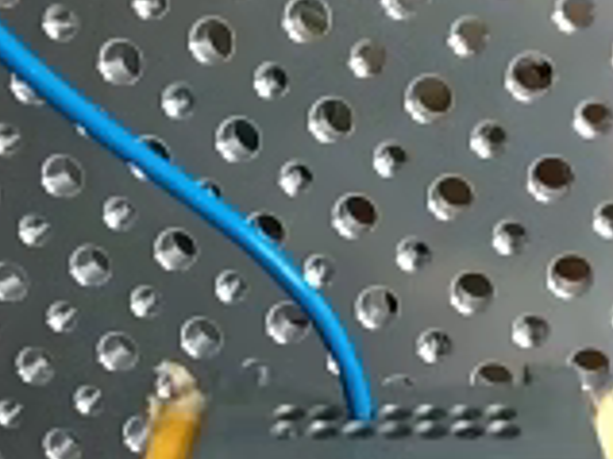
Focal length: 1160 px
(1) What is the distance between the camera and the spot at pixel <21, 287> in metres? Number only.
Solution: 0.261
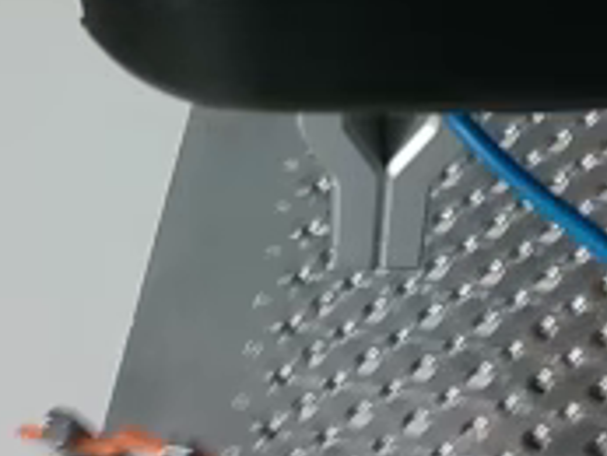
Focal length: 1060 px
(2) What is the distance between the camera and the spot at pixel <419, 394> in metres? Number only.
Solution: 0.375
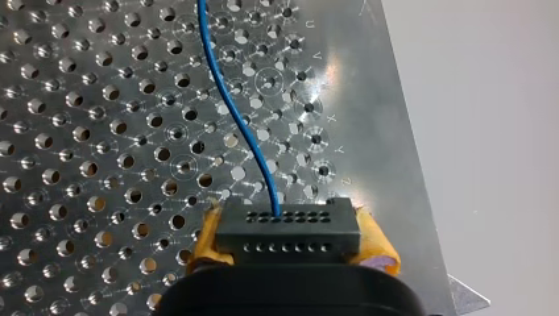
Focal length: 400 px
(3) What is the distance between the camera and the spot at pixel <513, 42> in metres? Number only.
Solution: 0.271
